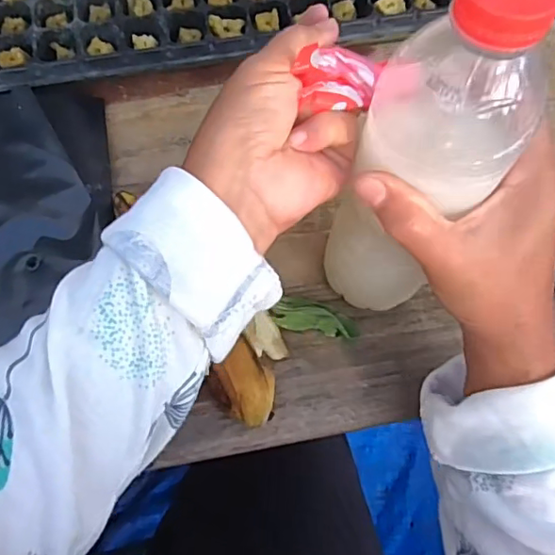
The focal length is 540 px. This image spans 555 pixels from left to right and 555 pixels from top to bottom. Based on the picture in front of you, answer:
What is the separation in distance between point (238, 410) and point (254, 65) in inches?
7.63

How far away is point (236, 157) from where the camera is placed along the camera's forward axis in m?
0.229

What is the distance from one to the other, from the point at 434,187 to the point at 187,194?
105 millimetres

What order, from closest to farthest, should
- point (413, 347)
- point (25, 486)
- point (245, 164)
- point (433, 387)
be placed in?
1. point (25, 486)
2. point (245, 164)
3. point (433, 387)
4. point (413, 347)

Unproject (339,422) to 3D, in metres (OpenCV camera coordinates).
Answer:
(0.036, 0.087, 0.351)

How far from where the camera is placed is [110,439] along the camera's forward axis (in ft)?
0.711

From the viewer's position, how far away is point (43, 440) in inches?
7.88

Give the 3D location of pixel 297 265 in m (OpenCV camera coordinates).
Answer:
(0.013, -0.010, 0.378)

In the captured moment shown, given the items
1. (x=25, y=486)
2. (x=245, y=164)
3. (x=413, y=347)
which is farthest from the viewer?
(x=413, y=347)

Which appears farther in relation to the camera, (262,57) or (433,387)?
(433,387)

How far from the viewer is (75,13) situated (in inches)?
15.07

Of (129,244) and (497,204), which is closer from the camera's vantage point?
(129,244)

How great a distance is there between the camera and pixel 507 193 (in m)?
0.243

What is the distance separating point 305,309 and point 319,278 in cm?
2.8

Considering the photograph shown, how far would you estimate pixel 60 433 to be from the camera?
201 millimetres

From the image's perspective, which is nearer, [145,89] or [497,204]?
[497,204]

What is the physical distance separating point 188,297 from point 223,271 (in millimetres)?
18

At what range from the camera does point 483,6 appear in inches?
6.84

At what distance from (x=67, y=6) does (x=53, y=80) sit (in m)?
0.068

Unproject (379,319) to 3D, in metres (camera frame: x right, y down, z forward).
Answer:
(0.066, 0.026, 0.372)

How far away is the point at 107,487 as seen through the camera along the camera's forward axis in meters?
0.225

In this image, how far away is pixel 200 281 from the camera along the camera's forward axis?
8.72 inches

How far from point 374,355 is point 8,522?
0.771 feet
